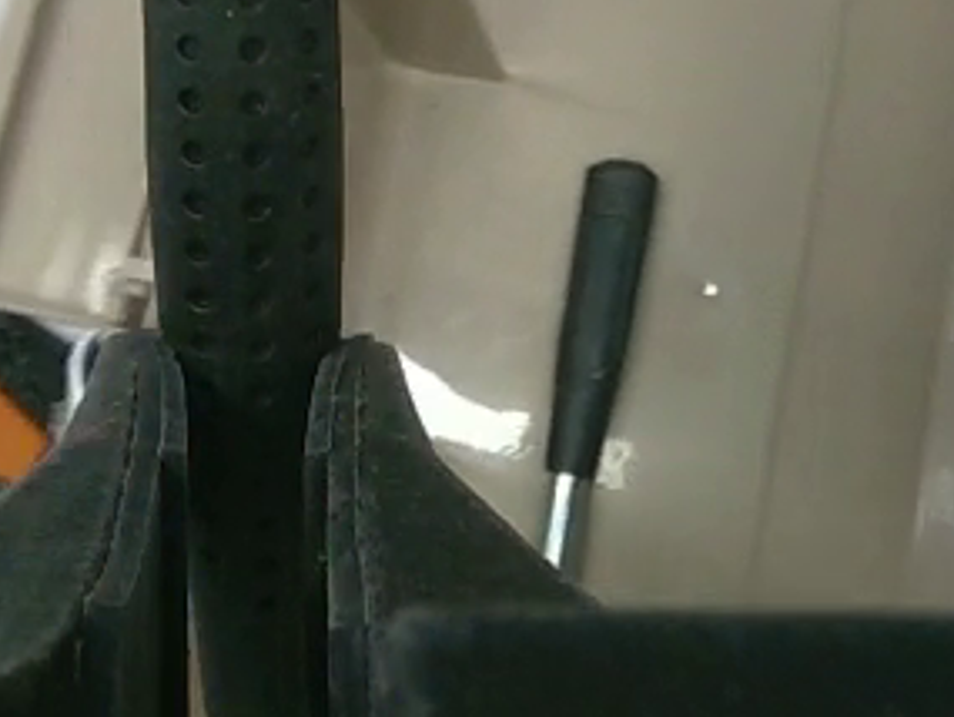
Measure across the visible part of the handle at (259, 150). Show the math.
True size: about 1.9 cm
Edge pixels: (148, 150), (339, 150)
Size in the image = 339 - 148 = 191 px
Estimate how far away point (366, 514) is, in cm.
9.3
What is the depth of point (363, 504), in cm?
9.5
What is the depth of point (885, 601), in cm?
31.1
